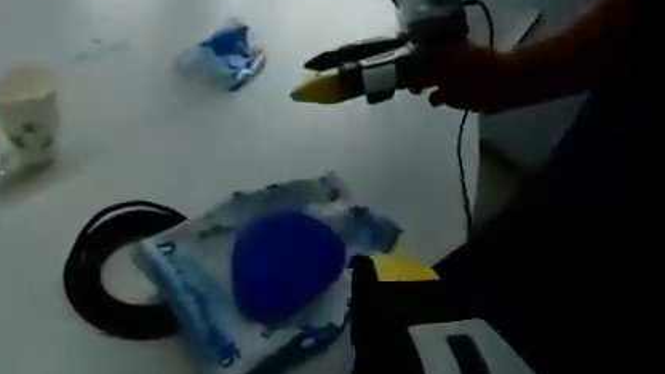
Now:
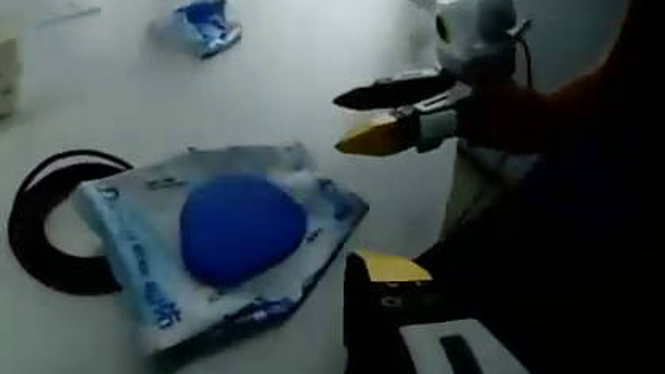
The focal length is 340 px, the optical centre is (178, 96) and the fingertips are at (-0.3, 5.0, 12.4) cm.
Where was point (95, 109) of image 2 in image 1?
[135, 155]
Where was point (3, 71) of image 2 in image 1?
[43, 124]
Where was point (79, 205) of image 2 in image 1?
[138, 261]
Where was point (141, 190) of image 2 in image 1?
[194, 241]
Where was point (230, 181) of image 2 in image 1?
[273, 219]
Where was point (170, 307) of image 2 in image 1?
[230, 347]
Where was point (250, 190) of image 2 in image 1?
[291, 227]
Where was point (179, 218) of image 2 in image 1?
[230, 262]
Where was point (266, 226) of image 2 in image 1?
[307, 259]
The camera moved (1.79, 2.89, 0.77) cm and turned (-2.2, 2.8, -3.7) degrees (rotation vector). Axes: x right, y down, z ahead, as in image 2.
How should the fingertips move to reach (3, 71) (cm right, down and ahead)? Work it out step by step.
Match in image 1: (43, 124)
Lens distortion: too large to triangulate
Depth ≈ 27.7 cm
Right of the camera ≈ -15.7 cm
Down from the camera ≈ -2.3 cm
Offset = (right, down, depth) - fingertips = (-15.7, -2.3, 27.7) - (-0.3, 5.0, 12.4) = (-15.4, -7.3, 15.3) cm
If I closed now, would that point be between the fingertips? no
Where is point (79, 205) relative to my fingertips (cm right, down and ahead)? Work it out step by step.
Match in image 1: (138, 261)
Lens distortion: too large to triangulate
Depth ≈ 19.5 cm
Right of the camera ≈ -6.1 cm
Down from the camera ≈ 6.7 cm
Offset = (right, down, depth) - fingertips = (-6.1, 6.7, 19.5) - (-0.3, 5.0, 12.4) = (-5.8, 1.7, 7.1) cm
If I closed now, would that point be between the fingertips? no
